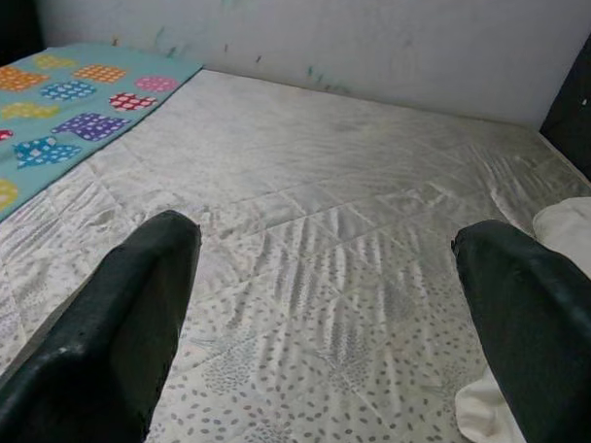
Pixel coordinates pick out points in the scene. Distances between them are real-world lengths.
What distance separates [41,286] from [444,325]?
0.610 m

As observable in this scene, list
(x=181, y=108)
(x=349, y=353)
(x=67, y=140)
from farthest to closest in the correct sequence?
(x=181, y=108) → (x=67, y=140) → (x=349, y=353)

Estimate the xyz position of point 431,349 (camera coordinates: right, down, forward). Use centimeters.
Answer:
(19.8, 18.7, 58.0)

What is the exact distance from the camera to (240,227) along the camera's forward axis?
0.744 metres

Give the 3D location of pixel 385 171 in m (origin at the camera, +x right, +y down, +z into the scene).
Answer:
(0.232, -0.129, 1.024)

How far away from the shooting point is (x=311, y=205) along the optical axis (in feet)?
2.752

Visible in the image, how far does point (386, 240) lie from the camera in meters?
0.780

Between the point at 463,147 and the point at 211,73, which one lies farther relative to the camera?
the point at 211,73

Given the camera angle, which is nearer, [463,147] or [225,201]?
[225,201]

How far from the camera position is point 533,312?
0.236 feet

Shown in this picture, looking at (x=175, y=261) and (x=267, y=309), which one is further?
(x=267, y=309)

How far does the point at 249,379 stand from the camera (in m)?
0.499

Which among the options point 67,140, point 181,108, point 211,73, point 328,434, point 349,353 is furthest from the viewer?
point 211,73

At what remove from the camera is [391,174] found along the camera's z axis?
3.325ft

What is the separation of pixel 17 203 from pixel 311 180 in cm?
58.4

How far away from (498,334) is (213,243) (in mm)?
644

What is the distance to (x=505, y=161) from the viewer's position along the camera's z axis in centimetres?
119.9

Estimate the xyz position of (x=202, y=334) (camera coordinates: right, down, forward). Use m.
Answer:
(-0.128, 0.155, 0.544)

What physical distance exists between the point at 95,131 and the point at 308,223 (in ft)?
1.928

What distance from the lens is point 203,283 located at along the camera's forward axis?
0.620 m

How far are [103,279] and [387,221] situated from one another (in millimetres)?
805

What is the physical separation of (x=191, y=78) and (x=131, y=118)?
1.321 ft

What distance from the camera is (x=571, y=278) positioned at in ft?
0.230
